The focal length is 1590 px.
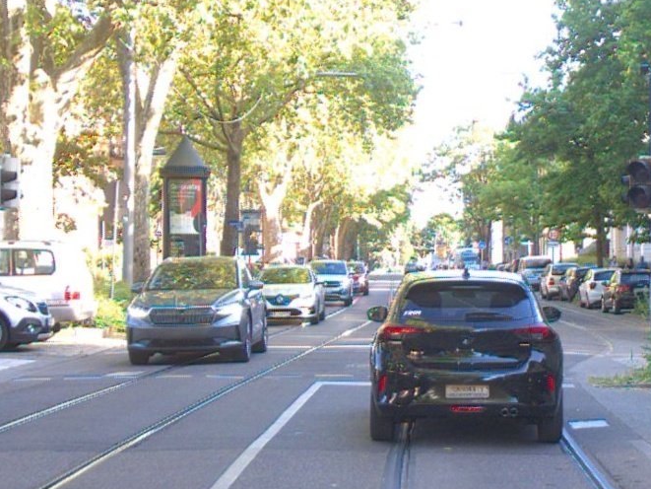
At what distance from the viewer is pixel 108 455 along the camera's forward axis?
1321 centimetres

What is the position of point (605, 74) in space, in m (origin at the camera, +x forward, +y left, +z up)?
(46.90, -8.31, 4.83)

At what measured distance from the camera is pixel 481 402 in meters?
13.0

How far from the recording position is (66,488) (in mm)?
11048

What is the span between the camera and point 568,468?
12.0m

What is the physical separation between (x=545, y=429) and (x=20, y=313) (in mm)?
16525

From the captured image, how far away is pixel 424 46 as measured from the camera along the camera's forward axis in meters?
74.5

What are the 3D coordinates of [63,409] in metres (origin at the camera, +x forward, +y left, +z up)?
(17.17, 2.78, -1.68)

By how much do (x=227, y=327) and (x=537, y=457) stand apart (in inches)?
492

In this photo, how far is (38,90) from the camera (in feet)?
115

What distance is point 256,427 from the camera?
588 inches

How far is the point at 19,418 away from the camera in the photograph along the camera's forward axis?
16.3 meters

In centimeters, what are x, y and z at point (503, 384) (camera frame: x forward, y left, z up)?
(1293, -146, -110)

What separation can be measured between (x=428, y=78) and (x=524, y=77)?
1220 cm

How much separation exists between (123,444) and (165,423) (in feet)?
5.66

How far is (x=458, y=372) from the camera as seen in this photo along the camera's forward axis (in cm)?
1304
